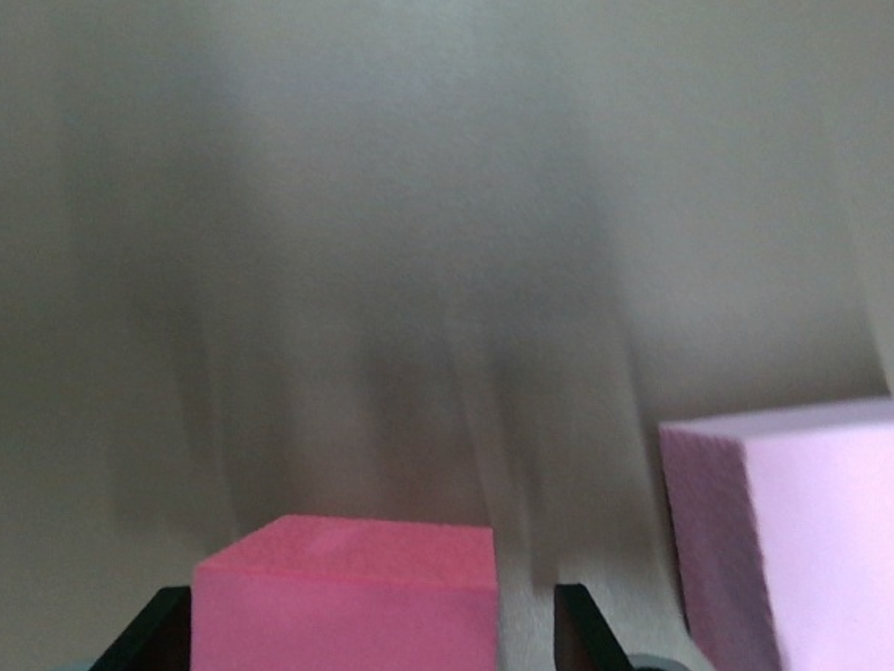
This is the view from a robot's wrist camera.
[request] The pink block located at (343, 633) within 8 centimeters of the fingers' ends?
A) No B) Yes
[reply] B
